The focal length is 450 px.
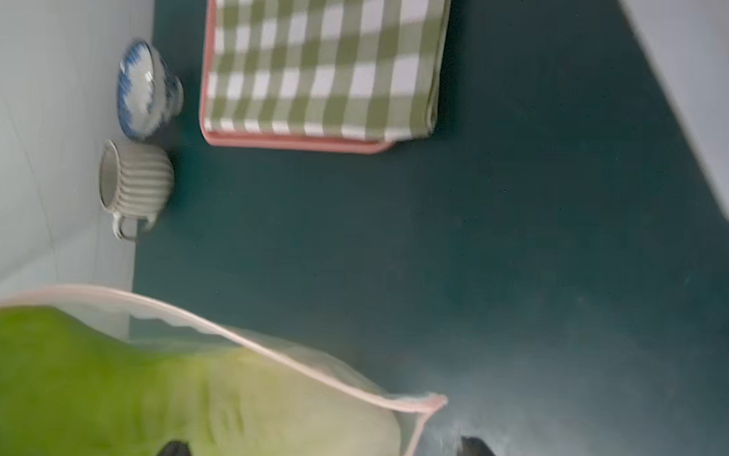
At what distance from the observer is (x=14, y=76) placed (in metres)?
0.55

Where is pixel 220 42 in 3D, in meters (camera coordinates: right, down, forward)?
(-0.175, -0.209, 0.518)

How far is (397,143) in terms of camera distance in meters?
0.37

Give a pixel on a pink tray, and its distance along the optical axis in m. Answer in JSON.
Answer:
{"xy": [301, 142], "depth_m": 0.422}

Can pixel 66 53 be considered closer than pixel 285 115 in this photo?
No

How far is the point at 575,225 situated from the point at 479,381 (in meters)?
0.12

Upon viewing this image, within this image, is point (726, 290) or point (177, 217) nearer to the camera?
point (726, 290)

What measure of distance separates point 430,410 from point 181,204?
42.4 cm

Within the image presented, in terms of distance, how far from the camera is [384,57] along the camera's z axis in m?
0.36

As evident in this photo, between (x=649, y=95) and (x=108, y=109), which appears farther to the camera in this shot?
(x=108, y=109)

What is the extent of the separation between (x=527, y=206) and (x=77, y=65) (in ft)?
2.11

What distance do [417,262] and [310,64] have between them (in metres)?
0.20

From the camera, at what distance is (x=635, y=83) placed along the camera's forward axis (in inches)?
10.53

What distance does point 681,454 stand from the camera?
0.830ft

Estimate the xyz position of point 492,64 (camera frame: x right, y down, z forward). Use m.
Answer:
(0.086, -0.106, 0.319)

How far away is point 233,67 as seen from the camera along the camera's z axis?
499mm

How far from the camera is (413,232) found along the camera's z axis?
1.169ft

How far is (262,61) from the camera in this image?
467mm
